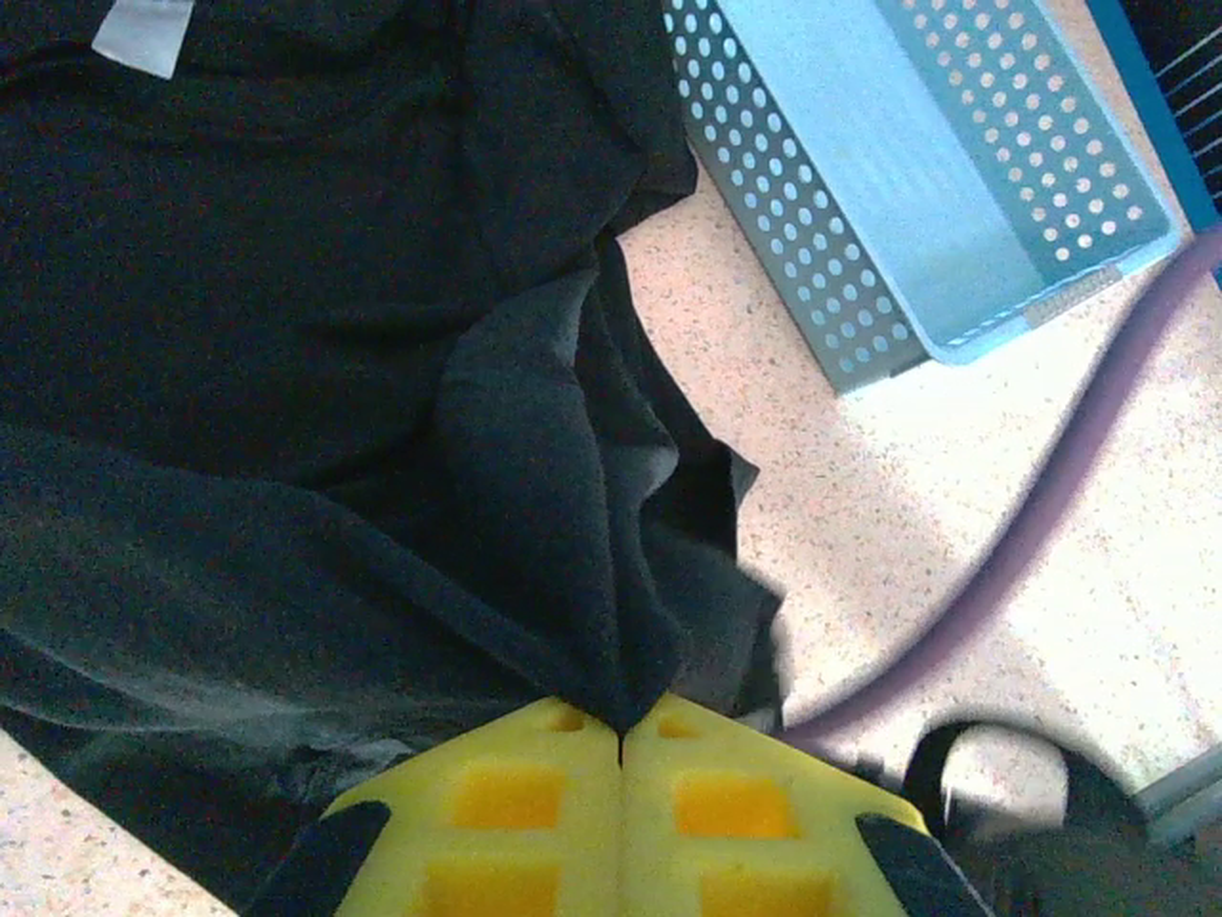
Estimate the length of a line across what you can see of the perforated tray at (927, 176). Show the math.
Actual size: about 21.8 cm
Opposite edges: (743, 228), (1062, 42)
Apparent size = sqrt((1062 - 743)^2 + (228 - 42)^2) = 369 px
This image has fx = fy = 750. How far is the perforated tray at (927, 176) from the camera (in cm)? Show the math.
Distance = focal length * actual size / apparent size = 750 * 21.8 / 369 = 44.3 cm
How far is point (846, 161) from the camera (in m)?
0.461
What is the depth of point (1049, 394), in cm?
46.6
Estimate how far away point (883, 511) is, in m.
0.408
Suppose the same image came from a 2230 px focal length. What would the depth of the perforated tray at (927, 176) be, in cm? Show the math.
Distance = focal length * actual size / apparent size = 2230 * 21.8 / 369 = 131.7 cm
